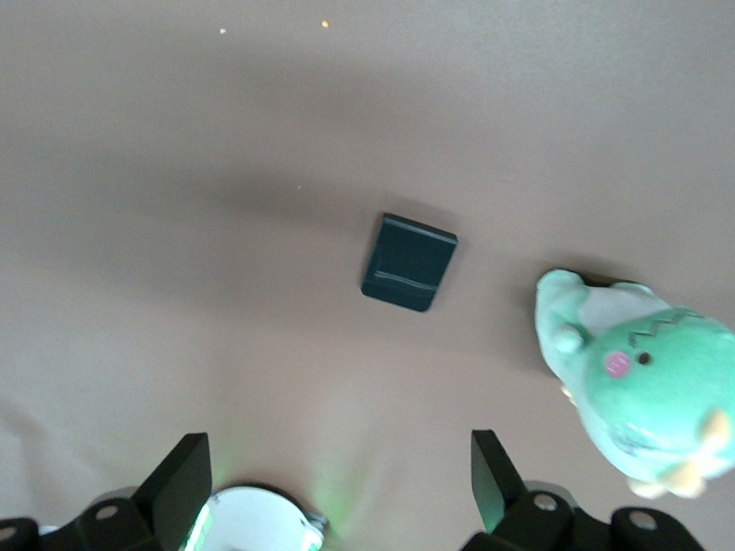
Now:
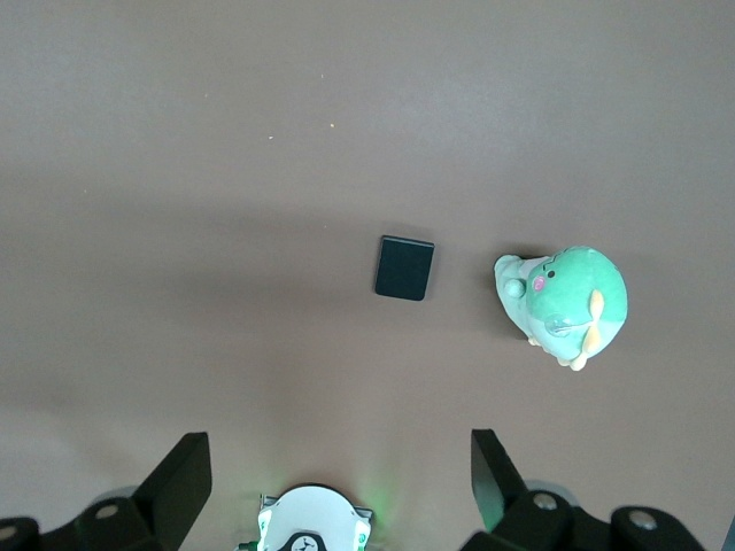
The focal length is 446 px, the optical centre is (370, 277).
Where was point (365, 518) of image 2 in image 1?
[317, 526]
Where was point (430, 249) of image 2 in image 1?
[450, 246]
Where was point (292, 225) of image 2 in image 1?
[249, 177]
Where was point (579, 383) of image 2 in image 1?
hidden
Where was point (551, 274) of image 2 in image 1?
[644, 359]
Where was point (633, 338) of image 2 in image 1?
hidden
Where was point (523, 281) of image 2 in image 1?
[584, 335]
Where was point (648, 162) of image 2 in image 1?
out of view
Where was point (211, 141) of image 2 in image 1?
[123, 23]
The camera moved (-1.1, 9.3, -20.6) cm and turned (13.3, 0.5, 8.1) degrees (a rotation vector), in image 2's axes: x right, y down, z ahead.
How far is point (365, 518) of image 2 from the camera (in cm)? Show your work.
Same point in image 1: (317, 526)
Lens distortion: small
Corrected for the turn = (317, 526) rotated by (-13.3, -0.5, -8.1) degrees = (353, 692)
Shift in y = 692 − 518 = 174 px
Pixels from centre = 692 − 277 = 415 px
Depth = (focal length × move down − pixels from centre × move ahead) ÷ shift = (446 × 9.3 − 415 × (-20.6)) ÷ 174 = (4147.8 − (-8549)) ÷ 174 = 12696.8 ÷ 174 = 73.0 cm
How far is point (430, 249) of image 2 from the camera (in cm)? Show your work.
Same point in image 1: (450, 246)
Lens distortion: small
Corrected for the turn = (450, 246) rotated by (-13.3, -0.5, -8.1) degrees = (449, 339)
Shift in y = 339 − 249 = 90 px
Pixels from centre = 339 − 277 = 62 px
Depth = (focal length × move down − pixels from centre × move ahead) ÷ shift = (446 × 9.3 − 62 × (-20.6)) ÷ 90 = (4147.8 − (-1277.2)) ÷ 90 = 5425 ÷ 90 = 60.3 cm
